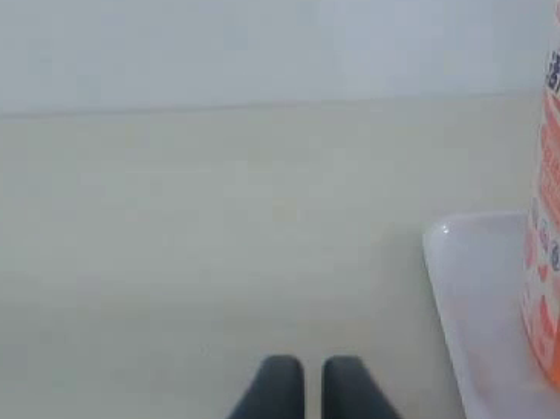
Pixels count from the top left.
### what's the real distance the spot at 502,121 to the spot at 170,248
29.5 cm

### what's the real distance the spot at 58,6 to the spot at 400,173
31.0 cm

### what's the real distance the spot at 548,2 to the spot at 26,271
45.0 cm

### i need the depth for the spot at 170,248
48.5 cm

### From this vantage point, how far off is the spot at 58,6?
62.9 cm

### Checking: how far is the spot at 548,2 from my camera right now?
61.3 cm

